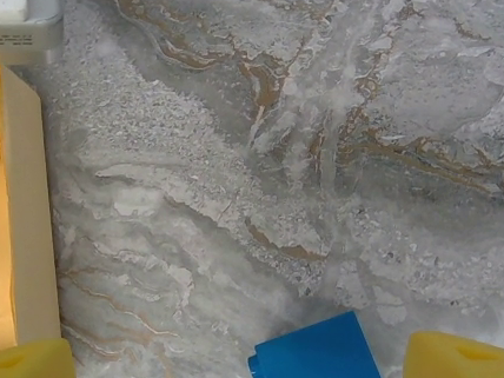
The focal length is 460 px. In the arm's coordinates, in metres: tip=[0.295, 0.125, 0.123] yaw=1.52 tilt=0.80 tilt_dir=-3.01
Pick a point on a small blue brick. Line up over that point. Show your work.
Small blue brick: pixel (320, 373)
Spot straight below the gripper: (277, 351)
Gap right in the image ≈ 0.015 m
Gap up in the image ≈ -0.007 m
Image right, in the arm's axes = (cos(yaw), sin(yaw)) = (cos(1.52), sin(1.52)) = (0.051, 0.999)
Image up, in the arm's axes = (-sin(yaw), cos(yaw)) = (-0.999, 0.051)
Move = gap right × image right + gap up × image up = 0.015 × (0.051, 0.999) + (-0.007) × (-0.999, 0.051) = (0.008, 0.015) m
Target = tip + move = (0.295, 0.125) + (0.008, 0.015) = (0.303, 0.140) m
Length of the move = √(0.008² + 0.015²) = 0.017 m
Lined up to begin with (within 0.02 m)? 0.017 < 0.02, so yes
